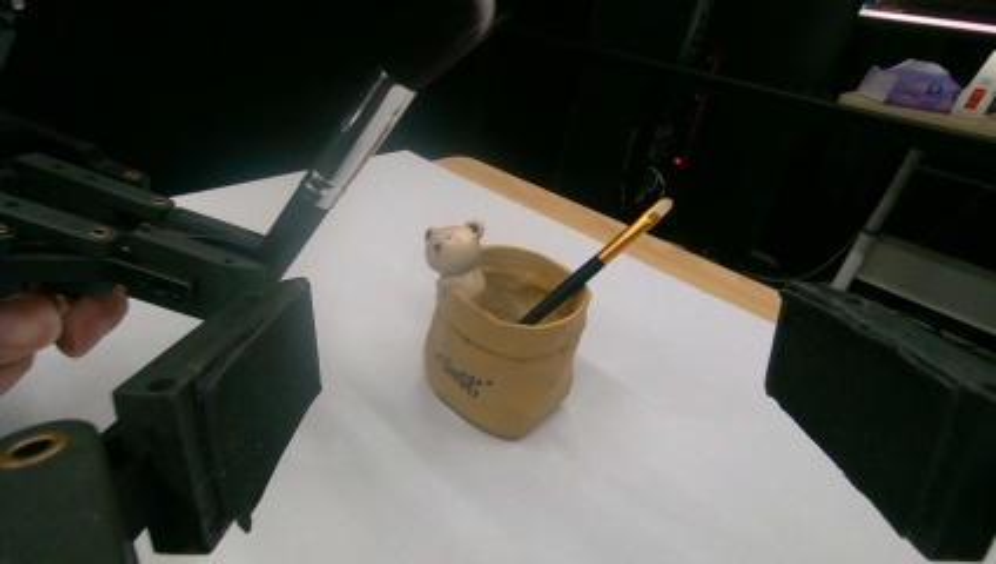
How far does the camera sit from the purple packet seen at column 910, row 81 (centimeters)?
95.1 cm
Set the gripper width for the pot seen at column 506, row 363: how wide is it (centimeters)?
7.6 cm
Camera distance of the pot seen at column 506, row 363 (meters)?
0.242 m
